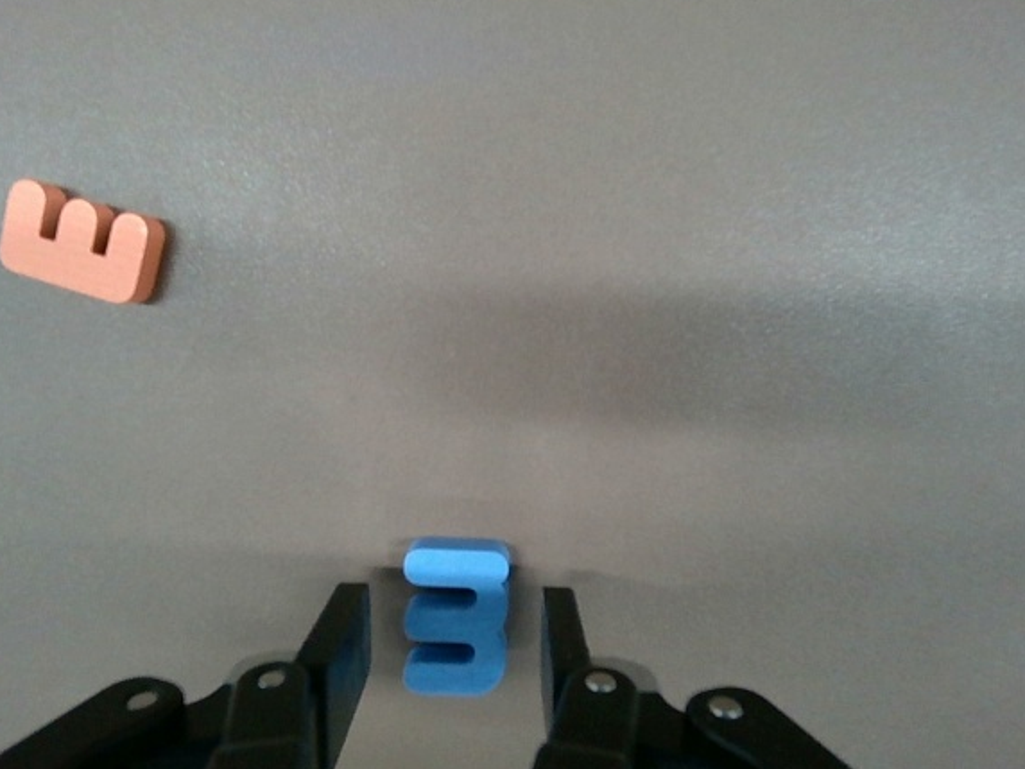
Quick check: width of the blue letter, in m?
0.024 meters.
How far into the scene is the blue letter, counting from the camera, in m?
0.161 meters.
How long would the blue letter be if I held it up to a ruler, in m?
0.038 meters.
